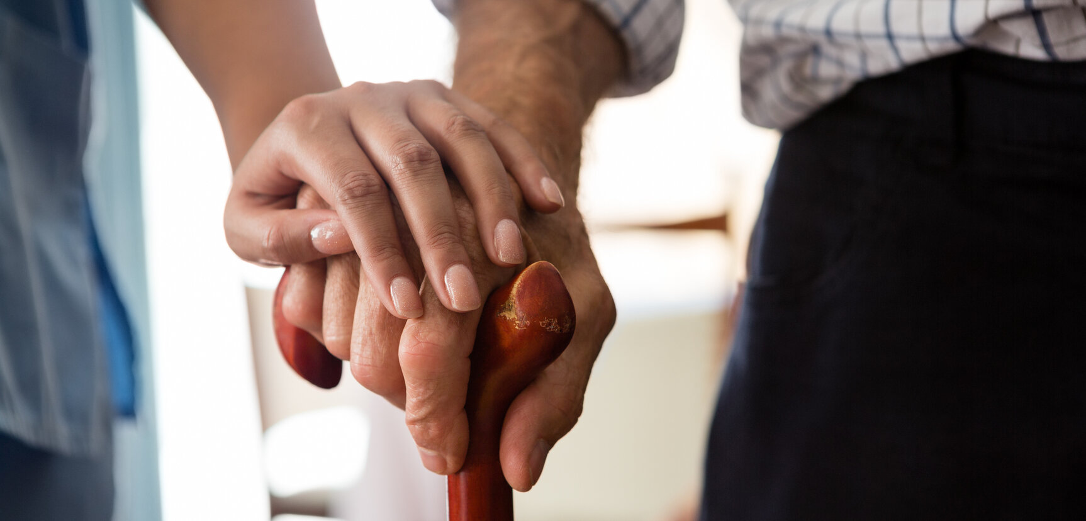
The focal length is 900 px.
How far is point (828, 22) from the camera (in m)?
0.384
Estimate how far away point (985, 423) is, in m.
0.396
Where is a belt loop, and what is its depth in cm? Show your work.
Location: (944, 111)
Edge pixels: (943, 169), (946, 56)
Size in pixels = sqrt((946 - 943)^2 + (169 - 56)^2) = 113 px
Physical size: about 4.8 cm
Depth = focal length * physical size / size in pixels = 900 * 4.8 / 113 = 38.2 cm
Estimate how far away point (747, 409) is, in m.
0.460
